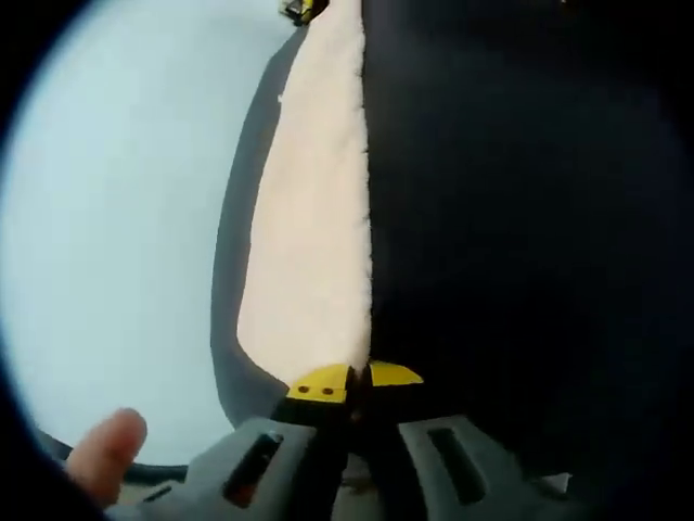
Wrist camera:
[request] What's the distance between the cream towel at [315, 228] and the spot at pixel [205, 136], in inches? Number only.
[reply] 23.6
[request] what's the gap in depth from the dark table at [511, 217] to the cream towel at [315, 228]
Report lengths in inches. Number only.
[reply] 3.1
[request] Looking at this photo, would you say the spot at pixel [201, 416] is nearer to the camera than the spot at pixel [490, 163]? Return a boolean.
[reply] False
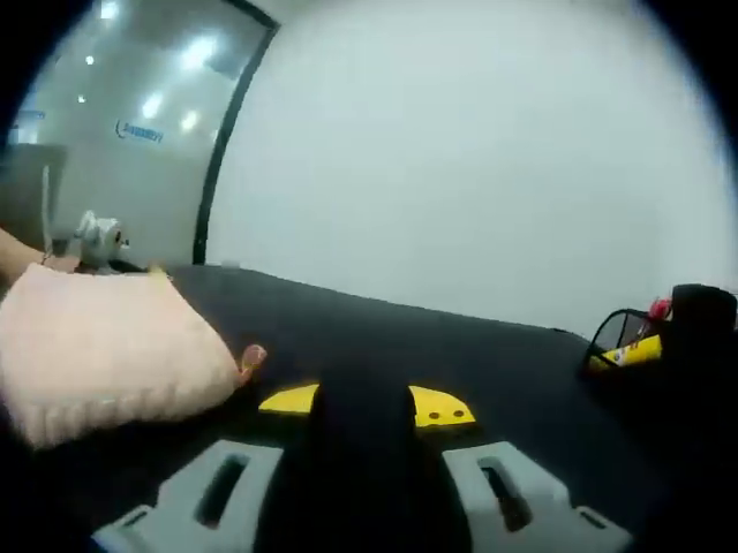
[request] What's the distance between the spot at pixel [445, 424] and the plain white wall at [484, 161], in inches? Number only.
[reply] 23.2
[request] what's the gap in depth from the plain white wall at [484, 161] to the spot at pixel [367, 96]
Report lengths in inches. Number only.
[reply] 4.6
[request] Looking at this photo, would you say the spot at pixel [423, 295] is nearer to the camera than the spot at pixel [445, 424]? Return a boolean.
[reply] False
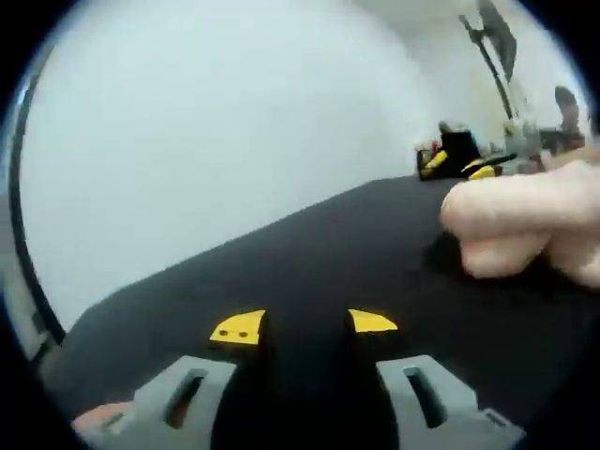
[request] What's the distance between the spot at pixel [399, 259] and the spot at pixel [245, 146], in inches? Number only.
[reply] 19.2
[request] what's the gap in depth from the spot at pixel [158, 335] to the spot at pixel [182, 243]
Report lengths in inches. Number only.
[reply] 11.2
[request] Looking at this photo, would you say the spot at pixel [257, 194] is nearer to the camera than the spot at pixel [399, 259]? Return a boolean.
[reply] False
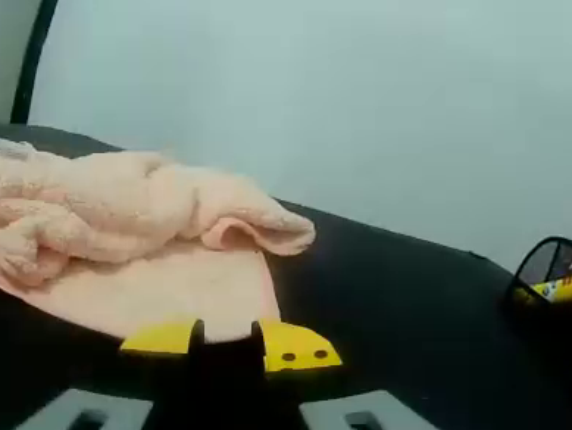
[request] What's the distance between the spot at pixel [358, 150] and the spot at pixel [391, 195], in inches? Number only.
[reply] 4.2
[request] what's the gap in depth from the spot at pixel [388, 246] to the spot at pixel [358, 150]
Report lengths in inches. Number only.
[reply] 4.8
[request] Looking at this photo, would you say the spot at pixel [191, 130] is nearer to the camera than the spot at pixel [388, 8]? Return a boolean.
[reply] False
